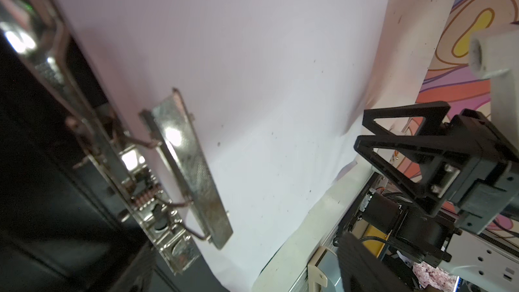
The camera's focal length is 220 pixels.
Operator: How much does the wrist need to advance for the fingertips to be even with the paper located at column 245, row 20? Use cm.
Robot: 2.7 cm or so.
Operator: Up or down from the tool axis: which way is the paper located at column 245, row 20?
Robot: The gripper should go up.
